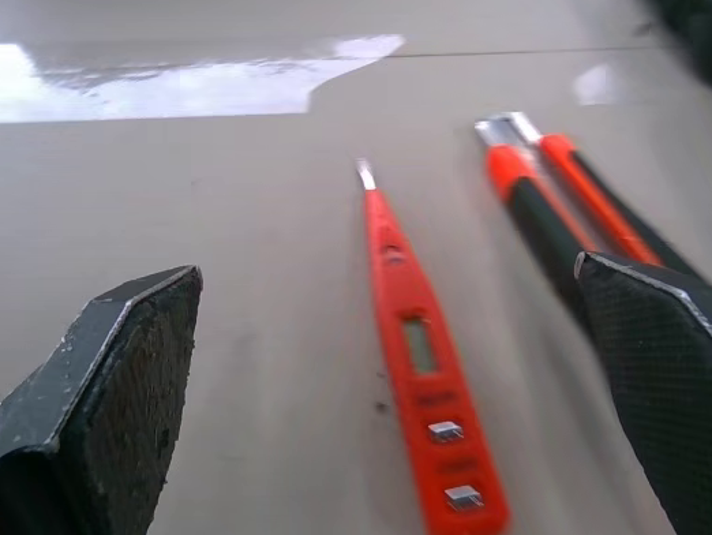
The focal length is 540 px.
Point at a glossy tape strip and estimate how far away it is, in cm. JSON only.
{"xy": [153, 82], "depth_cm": 21.0}
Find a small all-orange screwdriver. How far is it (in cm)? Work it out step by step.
Pixel: (427, 360)
Edge pixels: (387, 360), (453, 343)
Size in the image = √((453 − 387)² + (360 − 343)²) = 68 px
True size ≈ 1.6 cm
Depth = focal length × true size ÷ size in the image = 540 × 1.6 ÷ 68 = 12.7 cm
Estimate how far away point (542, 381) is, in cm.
12.4
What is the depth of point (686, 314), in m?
0.068
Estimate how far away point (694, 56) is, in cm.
21.0
